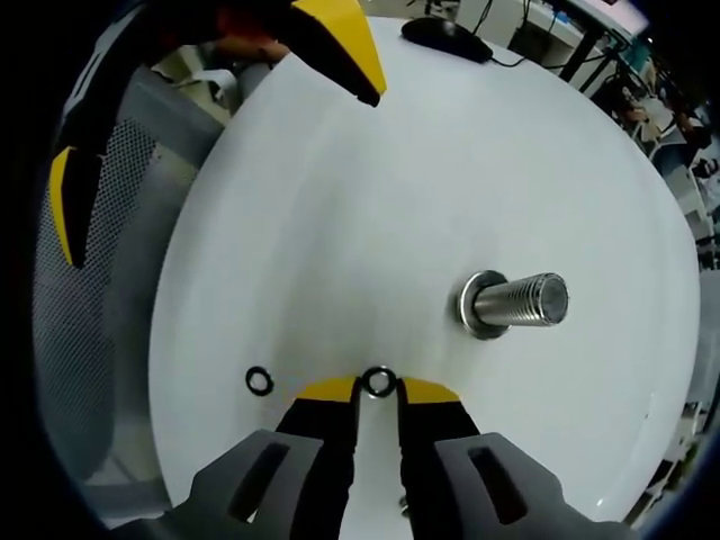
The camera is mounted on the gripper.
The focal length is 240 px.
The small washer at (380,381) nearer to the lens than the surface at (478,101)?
Yes
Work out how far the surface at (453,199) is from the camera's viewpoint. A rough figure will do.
Roughly 14 cm from the viewpoint.
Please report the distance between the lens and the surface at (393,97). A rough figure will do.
Around 15 cm.
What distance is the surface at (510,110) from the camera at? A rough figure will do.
Close to 15 cm.
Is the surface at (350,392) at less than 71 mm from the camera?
No
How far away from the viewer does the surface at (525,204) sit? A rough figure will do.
I'd estimate 14 cm.
